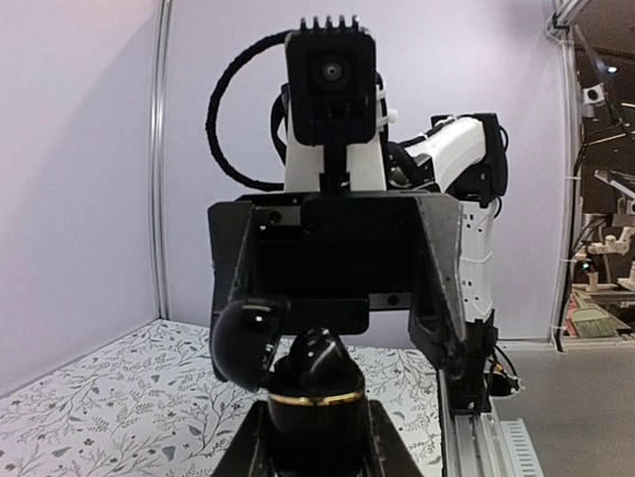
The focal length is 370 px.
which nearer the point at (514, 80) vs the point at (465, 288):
the point at (465, 288)
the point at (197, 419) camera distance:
0.509 m
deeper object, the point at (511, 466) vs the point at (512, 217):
the point at (512, 217)
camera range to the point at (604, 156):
0.639 m
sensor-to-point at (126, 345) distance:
0.746 m
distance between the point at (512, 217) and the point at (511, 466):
0.528 m
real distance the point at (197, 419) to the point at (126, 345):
0.344 m
